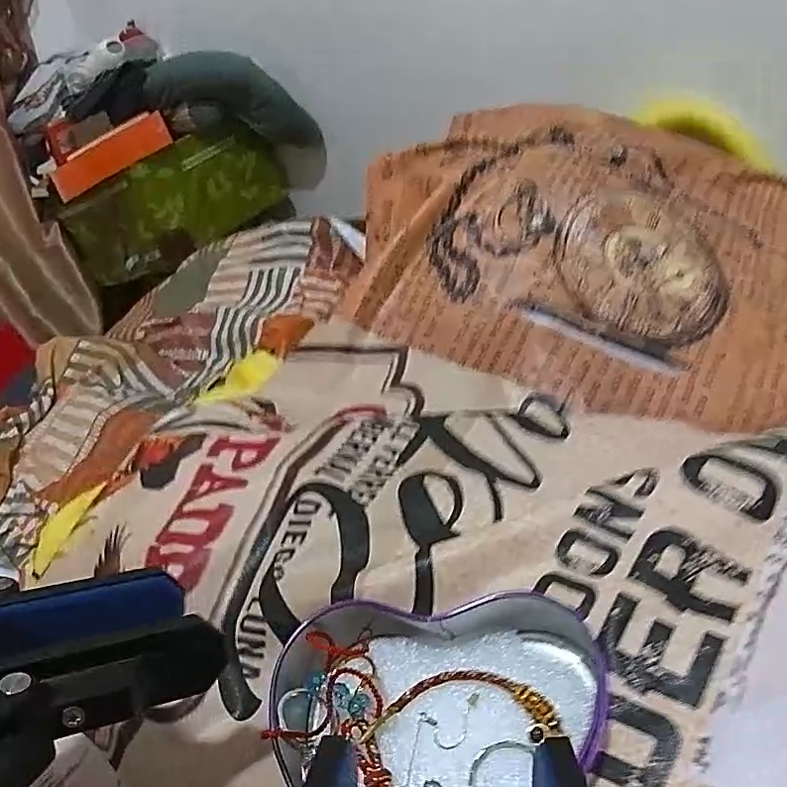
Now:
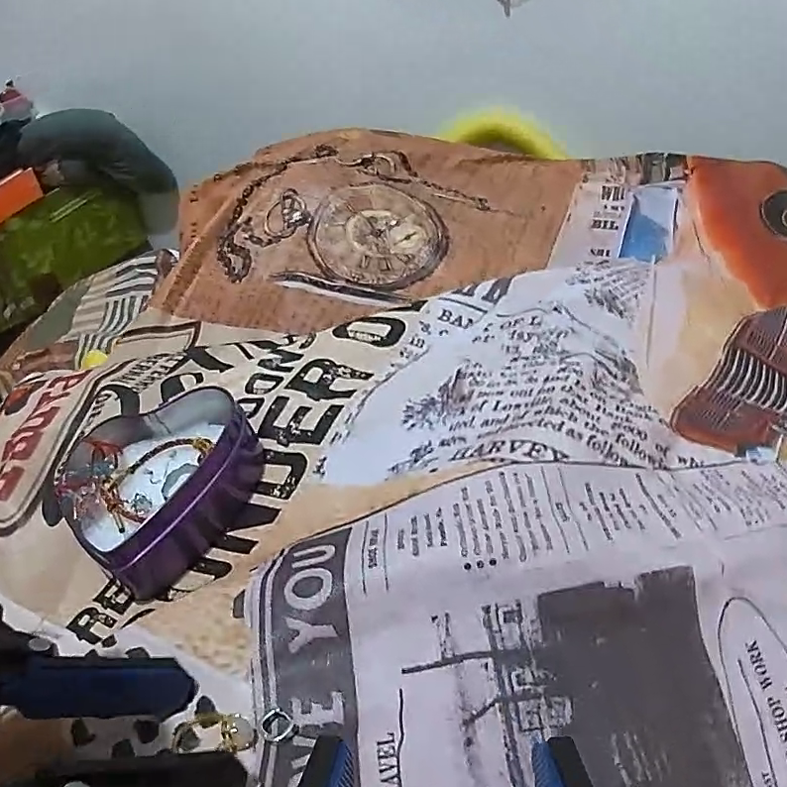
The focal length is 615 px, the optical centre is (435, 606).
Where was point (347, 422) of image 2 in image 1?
[734, 675]
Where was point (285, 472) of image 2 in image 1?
[646, 747]
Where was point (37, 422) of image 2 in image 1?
[198, 528]
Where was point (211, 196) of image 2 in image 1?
[413, 173]
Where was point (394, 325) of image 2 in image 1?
[767, 484]
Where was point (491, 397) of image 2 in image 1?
out of view
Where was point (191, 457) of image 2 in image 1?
[516, 725]
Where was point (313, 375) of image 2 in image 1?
[670, 562]
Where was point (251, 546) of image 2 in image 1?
out of view
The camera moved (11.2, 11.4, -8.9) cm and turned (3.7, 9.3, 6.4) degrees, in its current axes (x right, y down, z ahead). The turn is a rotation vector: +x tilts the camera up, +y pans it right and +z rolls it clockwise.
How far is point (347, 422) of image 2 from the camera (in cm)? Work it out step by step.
Match in image 1: (734, 675)
Lens distortion: too large to triangulate
Depth ≈ 28.4 cm
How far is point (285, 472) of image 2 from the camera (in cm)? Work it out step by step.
Match in image 1: (646, 747)
Lens distortion: too large to triangulate
Depth ≈ 27.8 cm
